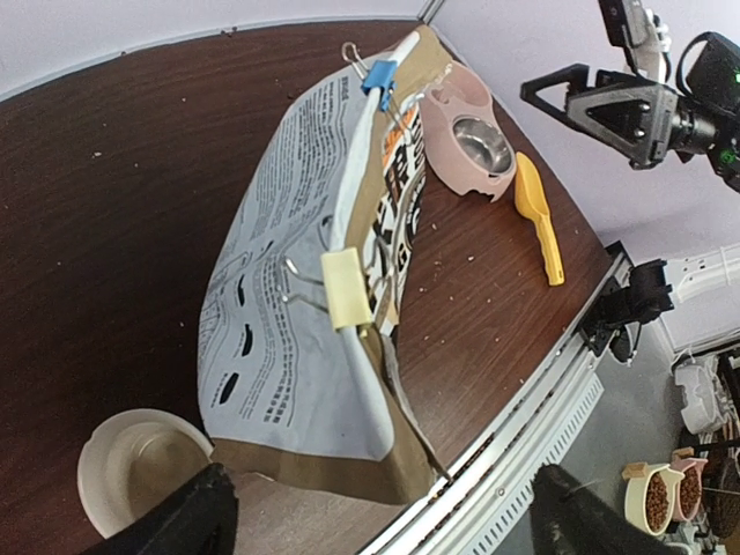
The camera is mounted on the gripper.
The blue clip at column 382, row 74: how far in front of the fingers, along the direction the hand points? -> 132 mm
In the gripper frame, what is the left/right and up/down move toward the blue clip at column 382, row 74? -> 1 mm left, 112 mm up
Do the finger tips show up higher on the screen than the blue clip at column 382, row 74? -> no
